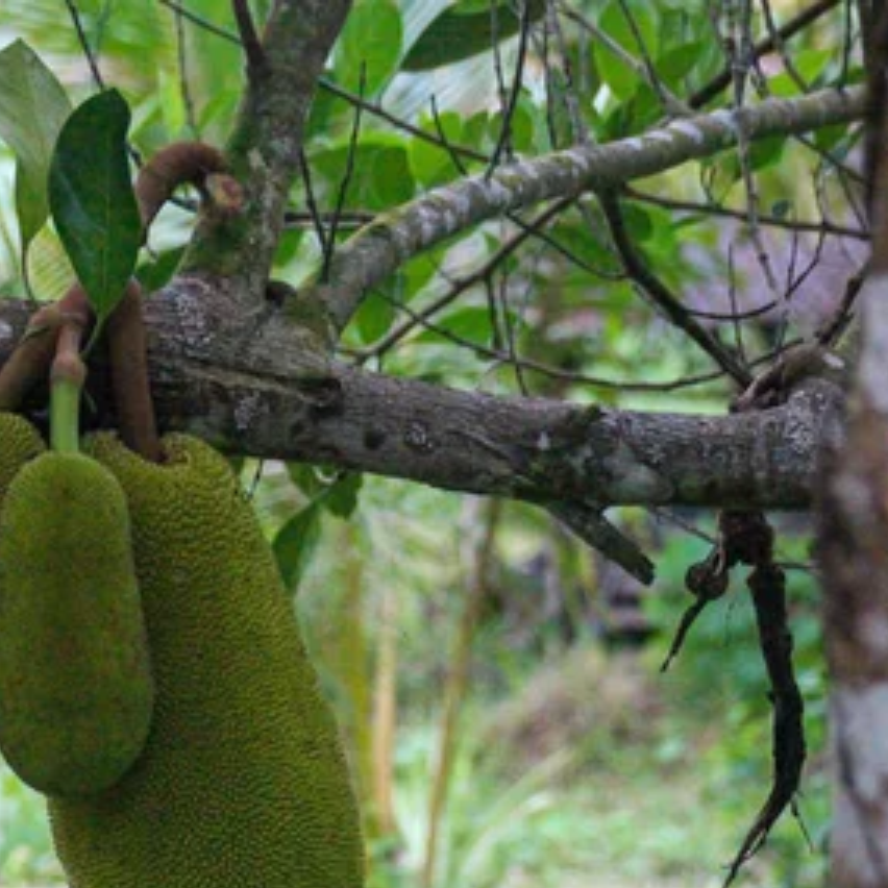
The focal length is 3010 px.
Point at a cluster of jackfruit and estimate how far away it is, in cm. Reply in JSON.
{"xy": [89, 695], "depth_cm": 177.3}
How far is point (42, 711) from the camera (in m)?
1.776
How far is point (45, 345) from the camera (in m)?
1.871
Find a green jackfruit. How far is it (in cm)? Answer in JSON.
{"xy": [220, 773], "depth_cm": 186.2}
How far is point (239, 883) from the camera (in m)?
1.864
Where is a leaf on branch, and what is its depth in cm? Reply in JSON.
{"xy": [26, 126], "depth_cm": 197.0}
